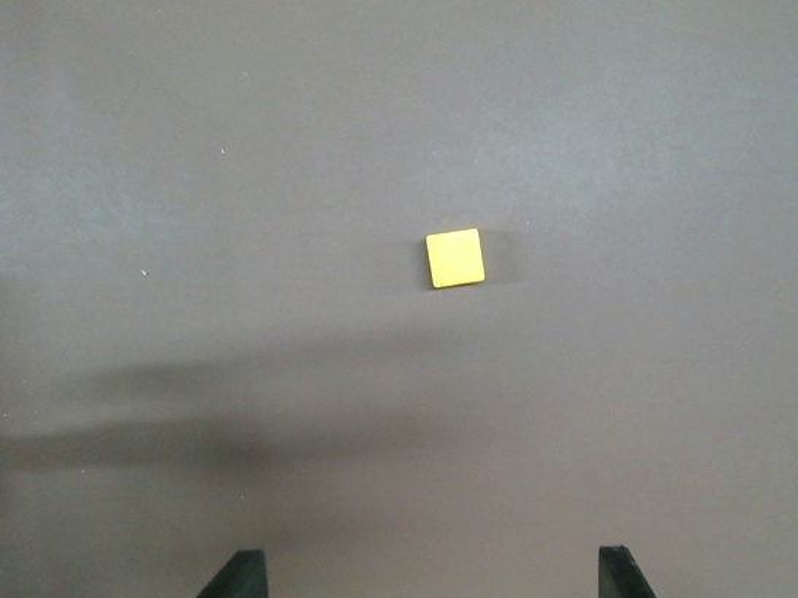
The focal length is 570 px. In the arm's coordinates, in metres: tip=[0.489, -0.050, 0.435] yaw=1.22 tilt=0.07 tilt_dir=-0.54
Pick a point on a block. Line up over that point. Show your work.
Block: at (455, 258)
Where the gripper would land: (461, 332)
Error right in the picture ~ -0.003 m
Error up in the picture ~ 0.078 m
Picture right, in the arm's axes = (cos(yaw), sin(yaw)) = (cos(1.22), sin(1.22)) = (0.344, 0.939)
Picture up, in the arm's axes = (-sin(yaw), cos(yaw)) = (-0.939, 0.344)
Move = error right * picture right + error up * picture up = -0.003 * (0.344, 0.939) + 0.078 * (-0.939, 0.344) = (-0.074, 0.024) m
New position = tip + move = (0.489, -0.050) + (-0.074, 0.024) = (0.415, -0.026) m
Distance to move = sqrt((-0.074)**2 + 0.024**2) = 0.078 m
Lined up to begin with (within 0.02 m)? 0.078 >= 0.02, so no
